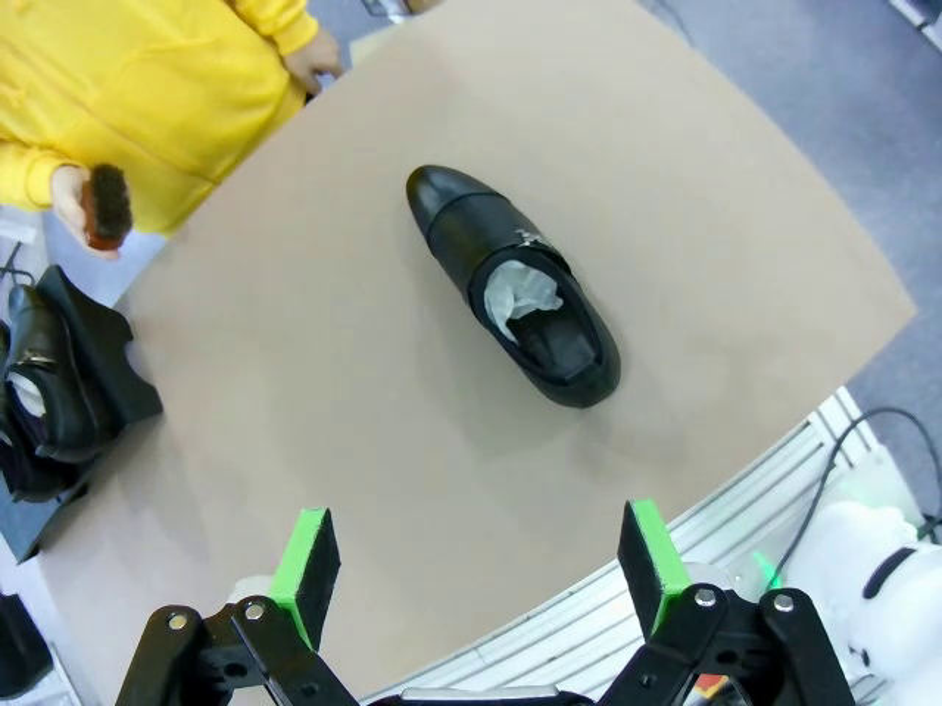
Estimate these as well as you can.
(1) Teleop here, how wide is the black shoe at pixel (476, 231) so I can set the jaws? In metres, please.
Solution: 0.079 m
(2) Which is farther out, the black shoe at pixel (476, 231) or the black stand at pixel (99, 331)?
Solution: The black stand
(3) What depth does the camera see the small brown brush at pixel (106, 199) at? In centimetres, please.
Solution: 50.6 cm
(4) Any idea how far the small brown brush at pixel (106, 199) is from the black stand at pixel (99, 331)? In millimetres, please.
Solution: 161 mm
